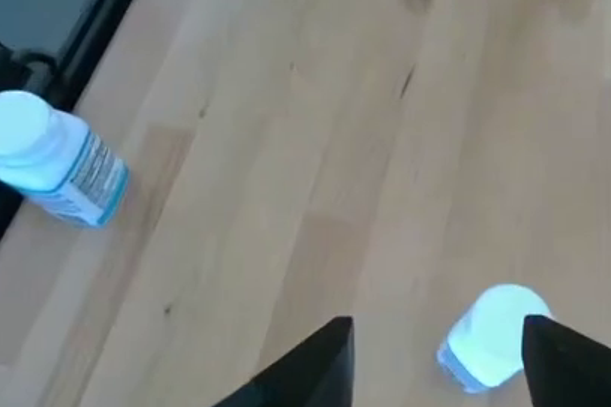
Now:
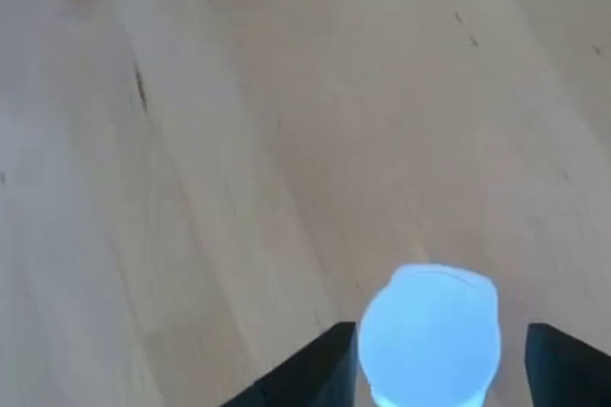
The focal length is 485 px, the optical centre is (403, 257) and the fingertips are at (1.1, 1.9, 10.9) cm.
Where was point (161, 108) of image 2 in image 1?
[412, 97]
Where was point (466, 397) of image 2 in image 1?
[504, 371]
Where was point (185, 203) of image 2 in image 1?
[385, 164]
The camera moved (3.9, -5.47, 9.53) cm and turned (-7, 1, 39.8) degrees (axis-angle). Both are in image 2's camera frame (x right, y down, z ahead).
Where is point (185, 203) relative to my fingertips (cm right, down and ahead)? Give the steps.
In image 1: (385, 164)
Lens distortion: small
Corrected for the turn = (385, 164) rotated by (7, -1, -39.8) degrees = (299, 143)
Parallax in x = 299 - 185 = 114 px
Pixels from centre = 299 - 403 = -104 px
Depth = (focal length * move right - pixels from centre * move ahead) / parallax = (485 * 3.9 - (-104) * 9.53) / 114 = (1891.5 - (-991.12)) / 114 = 2882.62 / 114 = 25.3 cm
Right of the camera = (x - centre x) * depth / focal length = (185 - 403) * 25.3 / 485 = -11.4 cm
Down from the camera = (y - centre y) * depth / focal length = (203 - 257) * 25.3 / 485 = -2.8 cm
Offset = (right, down, depth) - fingertips = (-11.4, -2.8, 25.3) - (1.1, 1.9, 10.9) = (-12.5, -4.7, 14.4) cm
Between the fingers? no
